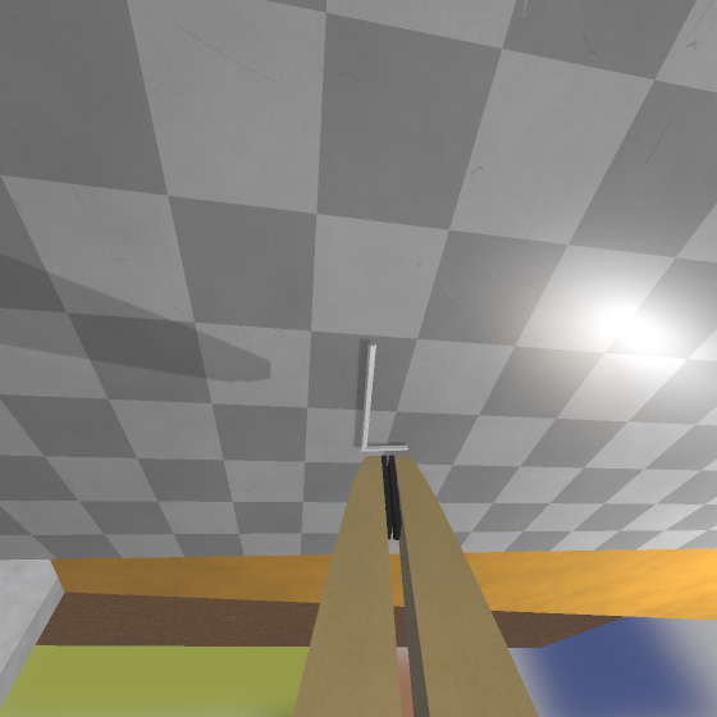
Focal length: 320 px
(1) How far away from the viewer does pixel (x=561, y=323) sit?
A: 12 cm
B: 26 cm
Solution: A
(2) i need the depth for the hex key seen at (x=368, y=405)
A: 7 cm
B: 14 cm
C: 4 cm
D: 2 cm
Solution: B
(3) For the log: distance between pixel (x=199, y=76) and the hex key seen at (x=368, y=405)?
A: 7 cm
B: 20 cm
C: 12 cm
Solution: C
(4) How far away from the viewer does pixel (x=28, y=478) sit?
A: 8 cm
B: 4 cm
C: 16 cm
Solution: C
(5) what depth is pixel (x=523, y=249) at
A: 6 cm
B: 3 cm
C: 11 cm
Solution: C
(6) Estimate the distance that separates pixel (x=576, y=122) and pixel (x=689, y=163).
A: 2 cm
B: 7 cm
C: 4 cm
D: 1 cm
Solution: C
